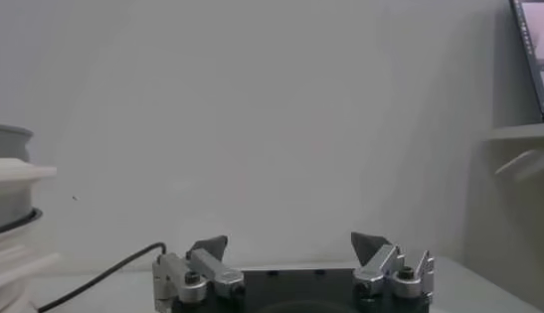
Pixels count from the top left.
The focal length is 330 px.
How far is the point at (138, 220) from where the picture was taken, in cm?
I'd say 54.4 cm.
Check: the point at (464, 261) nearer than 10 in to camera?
No
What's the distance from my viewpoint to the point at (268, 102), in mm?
551 mm or so.
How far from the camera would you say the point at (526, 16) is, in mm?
Depth: 537 mm.
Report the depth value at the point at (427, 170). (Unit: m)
Its depth is about 0.571 m.
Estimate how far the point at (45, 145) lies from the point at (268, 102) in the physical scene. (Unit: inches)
About 14.4 in apart.
